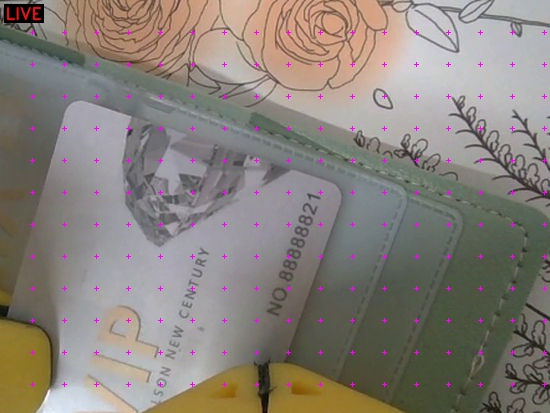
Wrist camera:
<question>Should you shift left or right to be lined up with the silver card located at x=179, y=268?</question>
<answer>left</answer>
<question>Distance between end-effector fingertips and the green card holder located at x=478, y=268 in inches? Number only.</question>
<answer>1.8</answer>
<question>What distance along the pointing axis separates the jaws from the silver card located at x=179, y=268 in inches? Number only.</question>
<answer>0.4</answer>
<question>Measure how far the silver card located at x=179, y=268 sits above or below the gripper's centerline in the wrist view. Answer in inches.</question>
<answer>up by 0.9</answer>
